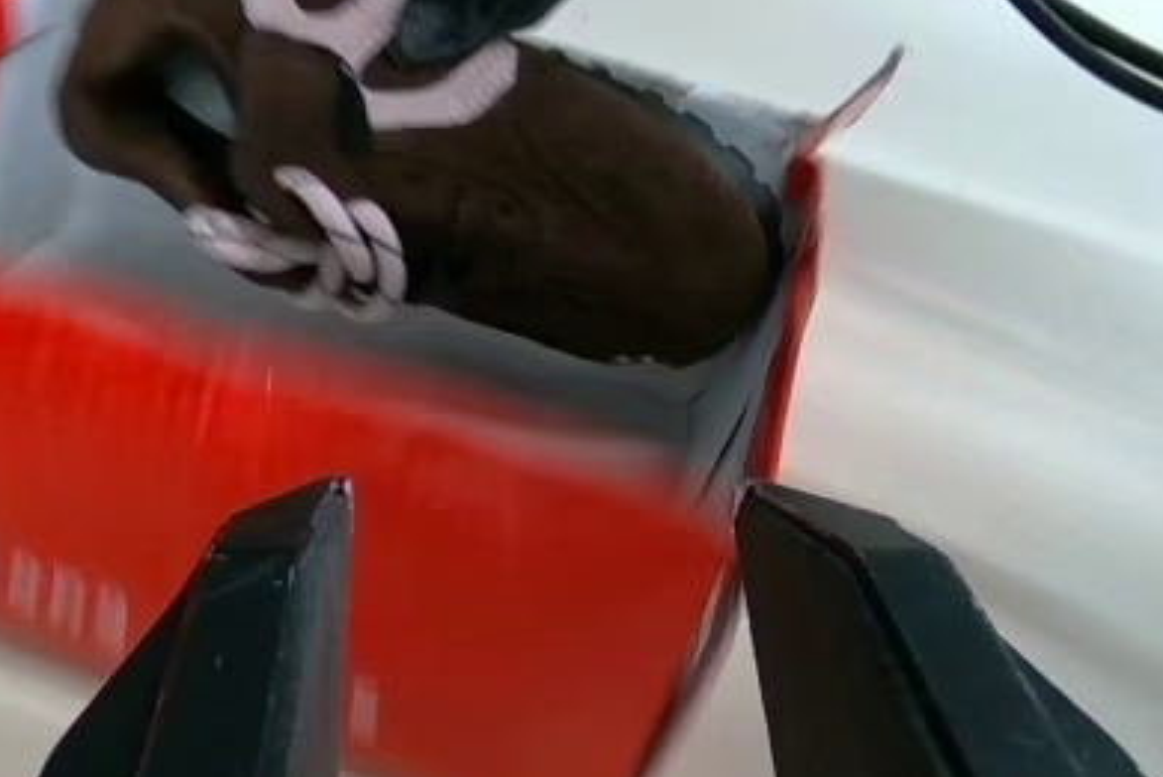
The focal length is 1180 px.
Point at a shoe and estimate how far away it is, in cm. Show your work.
Pixel: (498, 192)
Endpoints: (94, 6), (734, 336)
Span in pixels = sqrt((734 - 94)**2 + (336 - 6)**2) = 720 px
Actual span ~ 12.8 cm
Depth = focal length * actual span / span in pixels = 1180 * 12.8 / 720 = 21.0 cm
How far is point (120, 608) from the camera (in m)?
0.19
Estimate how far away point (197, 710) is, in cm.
6.6
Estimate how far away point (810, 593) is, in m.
0.08
